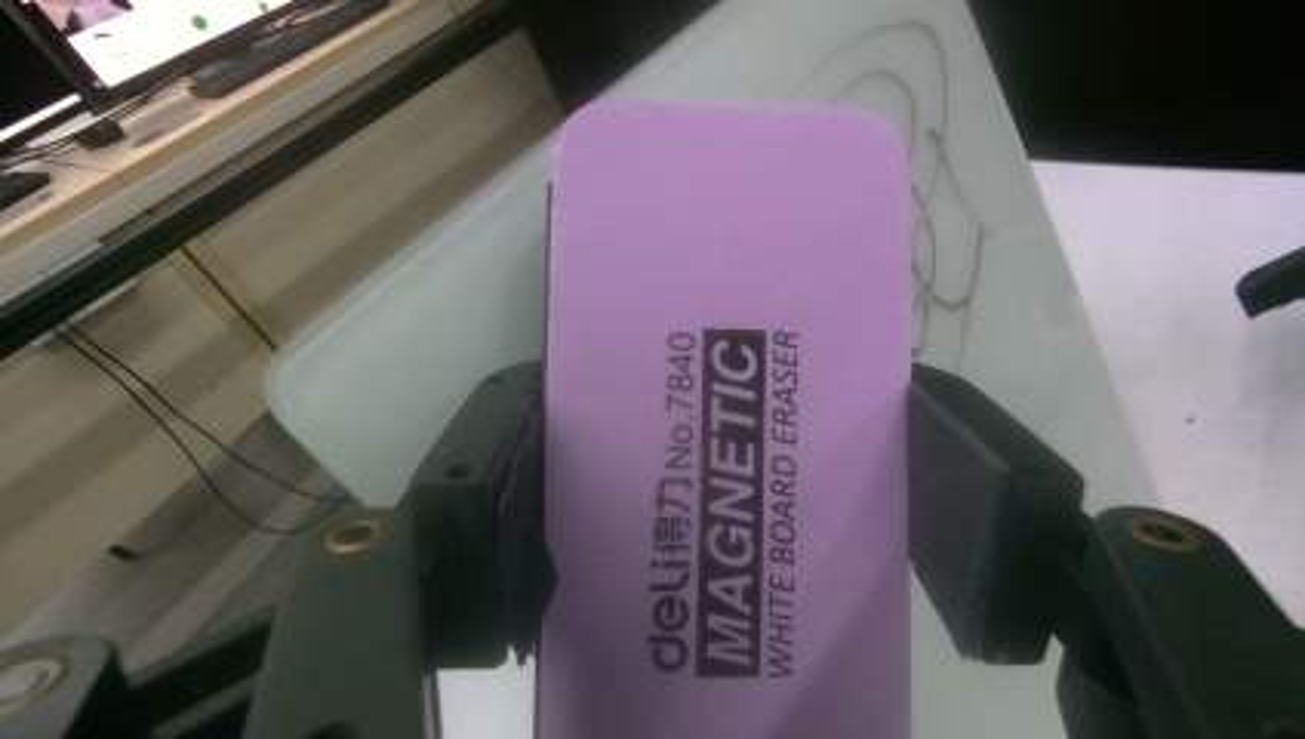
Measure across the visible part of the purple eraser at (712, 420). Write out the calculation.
Actual span ~ 4.8 cm
Edge pixels: (546, 420), (903, 420)
Apparent span = 903 - 546 = 357 px
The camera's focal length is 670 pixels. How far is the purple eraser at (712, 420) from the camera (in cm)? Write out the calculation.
Depth = focal length * actual span / apparent span = 670 * 4.8 / 357 = 9.0 cm
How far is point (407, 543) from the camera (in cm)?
6.5
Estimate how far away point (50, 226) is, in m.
1.074
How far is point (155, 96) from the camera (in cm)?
145.4
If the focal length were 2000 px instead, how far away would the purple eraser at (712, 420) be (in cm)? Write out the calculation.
Depth = focal length * actual span / apparent span = 2000 * 4.8 / 357 = 26.9 cm
